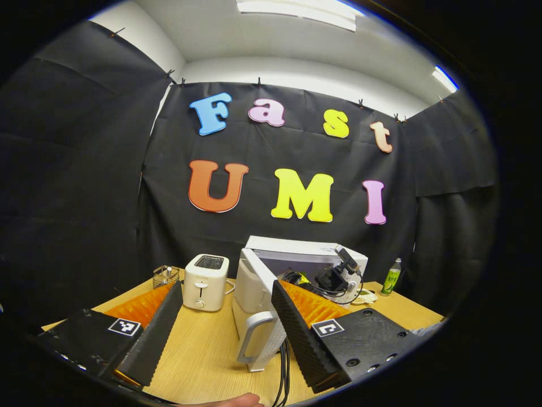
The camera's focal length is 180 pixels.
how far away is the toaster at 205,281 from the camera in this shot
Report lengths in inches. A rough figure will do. Looks like 16 in.
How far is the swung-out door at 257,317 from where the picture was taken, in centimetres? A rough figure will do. Approximately 21 cm.
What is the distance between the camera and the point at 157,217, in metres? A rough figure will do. It's roughly 0.75 m from the lens.
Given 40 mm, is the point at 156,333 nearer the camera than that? No.
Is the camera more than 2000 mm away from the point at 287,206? No.
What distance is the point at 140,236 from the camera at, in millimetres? 716 mm from the camera.
